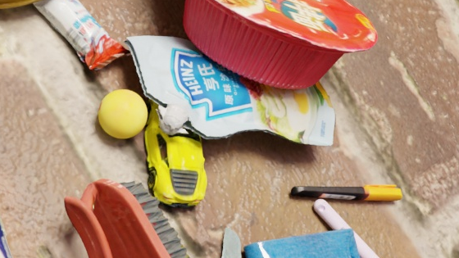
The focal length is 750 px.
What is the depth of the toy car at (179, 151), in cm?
62.9
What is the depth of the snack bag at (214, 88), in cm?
65.8
